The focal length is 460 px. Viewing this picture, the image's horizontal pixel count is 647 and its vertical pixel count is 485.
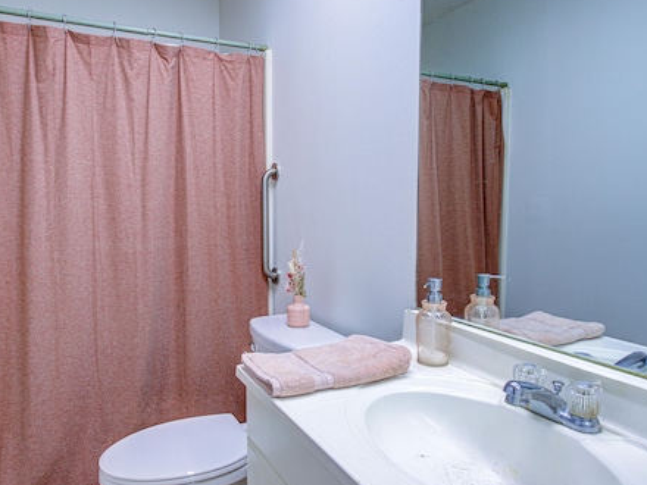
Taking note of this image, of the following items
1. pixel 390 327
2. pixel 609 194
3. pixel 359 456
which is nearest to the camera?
pixel 359 456

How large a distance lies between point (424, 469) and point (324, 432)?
21cm

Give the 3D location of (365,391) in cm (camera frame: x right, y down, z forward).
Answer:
(9, 32, 99)

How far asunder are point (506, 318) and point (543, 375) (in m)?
0.21

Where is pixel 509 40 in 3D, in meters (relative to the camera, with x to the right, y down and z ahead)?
(0.43, -0.47, 1.10)

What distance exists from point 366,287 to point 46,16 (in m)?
1.52

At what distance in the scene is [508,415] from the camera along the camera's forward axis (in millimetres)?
894

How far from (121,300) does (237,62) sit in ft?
3.71

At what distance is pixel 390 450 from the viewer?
0.90m

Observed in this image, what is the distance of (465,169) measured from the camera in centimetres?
123

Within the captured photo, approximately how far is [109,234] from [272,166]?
0.75 meters

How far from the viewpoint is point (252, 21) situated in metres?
2.23

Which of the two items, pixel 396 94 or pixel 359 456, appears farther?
pixel 396 94

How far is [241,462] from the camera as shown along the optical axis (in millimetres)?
1418

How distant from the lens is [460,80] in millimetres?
1227

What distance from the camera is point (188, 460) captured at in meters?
1.40

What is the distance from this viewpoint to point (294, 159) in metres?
1.87

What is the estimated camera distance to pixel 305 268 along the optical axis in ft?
5.90

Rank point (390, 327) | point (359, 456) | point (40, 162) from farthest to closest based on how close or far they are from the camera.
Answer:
1. point (40, 162)
2. point (390, 327)
3. point (359, 456)

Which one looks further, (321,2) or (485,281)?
(321,2)

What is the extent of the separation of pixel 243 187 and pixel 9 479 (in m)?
1.44

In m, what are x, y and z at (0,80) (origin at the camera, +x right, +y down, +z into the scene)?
(-1.18, -0.59, 1.64)

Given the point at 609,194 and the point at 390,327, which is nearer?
the point at 609,194
